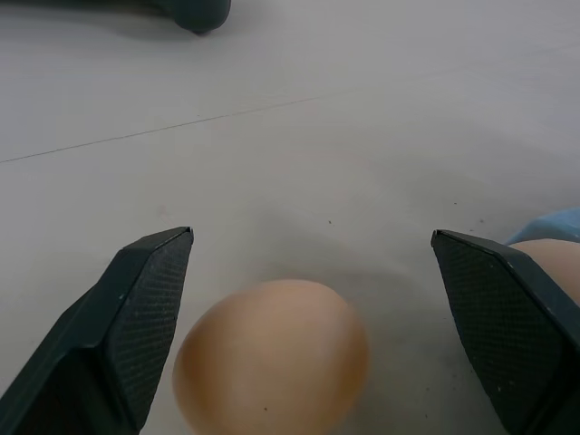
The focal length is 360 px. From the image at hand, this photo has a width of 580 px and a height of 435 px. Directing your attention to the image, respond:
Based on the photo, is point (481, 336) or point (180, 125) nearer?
point (481, 336)

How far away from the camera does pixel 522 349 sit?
64 millimetres

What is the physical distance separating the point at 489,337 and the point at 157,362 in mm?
70

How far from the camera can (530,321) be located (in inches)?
2.45

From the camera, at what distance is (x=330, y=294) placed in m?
0.10

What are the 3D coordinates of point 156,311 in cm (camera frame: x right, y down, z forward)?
(-2.8, 1.9, 7.5)

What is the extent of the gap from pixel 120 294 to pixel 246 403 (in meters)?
0.03

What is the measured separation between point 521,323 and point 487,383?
19 millimetres

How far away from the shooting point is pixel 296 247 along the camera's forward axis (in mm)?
137

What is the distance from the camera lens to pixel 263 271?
12.8 cm

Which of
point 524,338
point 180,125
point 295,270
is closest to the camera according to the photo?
point 524,338

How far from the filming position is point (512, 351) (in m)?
0.07

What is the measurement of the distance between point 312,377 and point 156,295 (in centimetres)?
3.8

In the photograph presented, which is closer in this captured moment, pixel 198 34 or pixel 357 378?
pixel 357 378

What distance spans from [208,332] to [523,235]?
0.326 ft

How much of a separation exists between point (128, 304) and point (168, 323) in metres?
0.02

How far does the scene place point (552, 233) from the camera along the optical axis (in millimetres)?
104

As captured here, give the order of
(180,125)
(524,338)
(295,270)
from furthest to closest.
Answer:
(180,125)
(295,270)
(524,338)

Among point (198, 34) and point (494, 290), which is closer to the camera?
point (494, 290)

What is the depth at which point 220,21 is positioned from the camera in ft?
0.78

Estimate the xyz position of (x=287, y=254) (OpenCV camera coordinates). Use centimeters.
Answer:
(-0.1, 1.3, 13.5)

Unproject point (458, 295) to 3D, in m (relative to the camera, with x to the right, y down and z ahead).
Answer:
(0.042, 0.019, 0.090)

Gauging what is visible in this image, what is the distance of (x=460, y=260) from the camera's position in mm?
89
